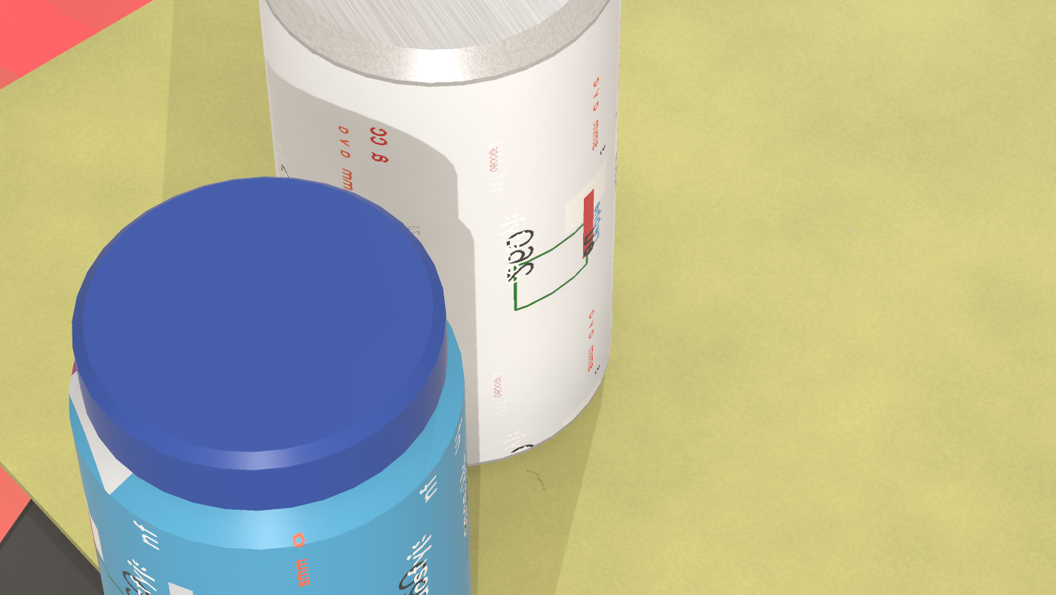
Q: Which one is less deep in the scene, the jar at x=270, y=400 or the point at x=669, y=459? Format: JSON
A: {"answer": "jar at x=270, y=400"}
Q: What is the depth value of the point at x=412, y=504 (millimeters)? Format: JSON
A: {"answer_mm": 505}
Q: How far off is the point at x=228, y=223 from whoever took this picture (millimeters)? Format: JSON
A: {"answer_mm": 512}
Q: how far away is the point at x=326, y=1 from the camera in this shot
I need it in millimeters. Format: JSON
A: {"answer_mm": 546}
